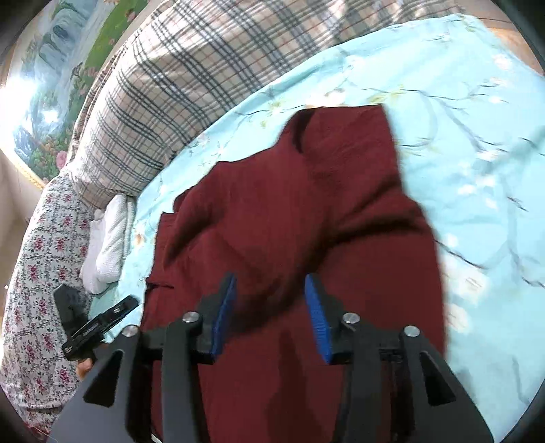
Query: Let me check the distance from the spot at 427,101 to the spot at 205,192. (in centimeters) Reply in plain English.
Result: Estimated: 34.7 cm.
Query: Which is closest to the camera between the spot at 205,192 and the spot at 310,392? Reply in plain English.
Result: Should be the spot at 310,392.
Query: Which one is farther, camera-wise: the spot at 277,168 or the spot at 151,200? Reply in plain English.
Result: The spot at 151,200, I'd say.
